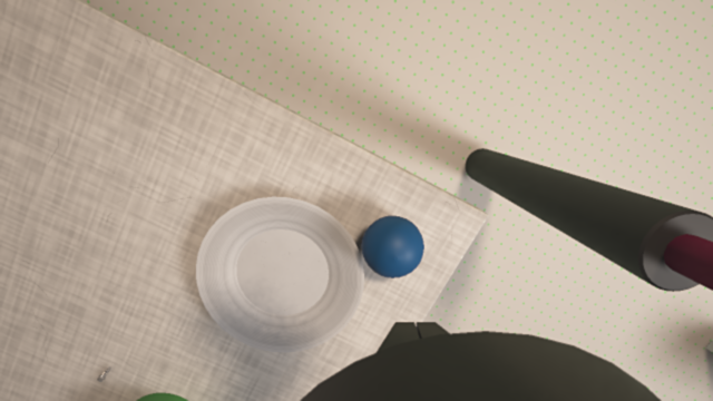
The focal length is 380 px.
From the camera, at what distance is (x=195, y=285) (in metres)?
0.421

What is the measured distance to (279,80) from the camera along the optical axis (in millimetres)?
971

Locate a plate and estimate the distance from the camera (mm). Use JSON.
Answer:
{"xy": [280, 274], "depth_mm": 414}

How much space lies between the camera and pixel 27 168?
0.390 meters

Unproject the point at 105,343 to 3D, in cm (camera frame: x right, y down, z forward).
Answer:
(-29.1, 16.6, 43.8)

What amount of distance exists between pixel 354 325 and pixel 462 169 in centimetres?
69.7

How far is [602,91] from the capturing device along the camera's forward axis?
97.8 cm

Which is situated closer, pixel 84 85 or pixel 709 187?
pixel 84 85

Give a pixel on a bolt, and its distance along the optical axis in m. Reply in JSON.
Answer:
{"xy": [104, 374], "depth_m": 0.441}

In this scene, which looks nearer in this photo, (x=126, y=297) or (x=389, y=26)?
(x=126, y=297)

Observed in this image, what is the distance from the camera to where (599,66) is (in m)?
0.964

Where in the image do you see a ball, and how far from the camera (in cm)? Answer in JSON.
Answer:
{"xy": [392, 246], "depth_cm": 34.7}

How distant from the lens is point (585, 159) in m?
1.019

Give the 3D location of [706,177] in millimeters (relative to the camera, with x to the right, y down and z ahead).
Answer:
(955, -62, 1031)

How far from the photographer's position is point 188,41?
3.114 ft

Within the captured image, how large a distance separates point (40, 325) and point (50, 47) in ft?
1.003

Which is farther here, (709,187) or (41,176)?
(709,187)

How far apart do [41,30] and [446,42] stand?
0.824 m

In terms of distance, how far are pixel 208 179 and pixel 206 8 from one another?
0.735 meters

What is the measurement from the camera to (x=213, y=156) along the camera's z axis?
388mm
